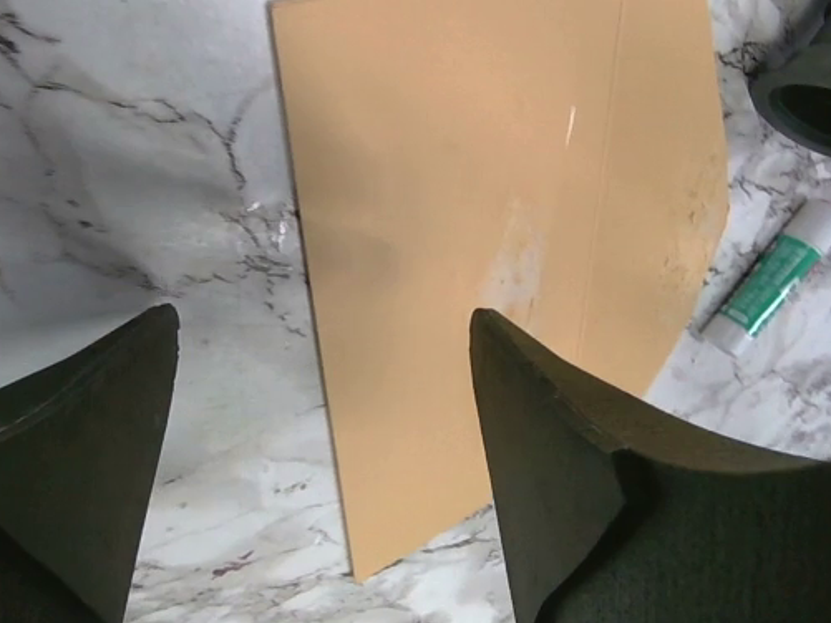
How much do the fingers need to go left or right to get in line with the green-and-white glue stick at column 820, row 222?
Answer: right: 22.1 cm
Advance the TCP 20 cm along its approach direction: would it remain short of the green-and-white glue stick at column 820, row 222?
Answer: no
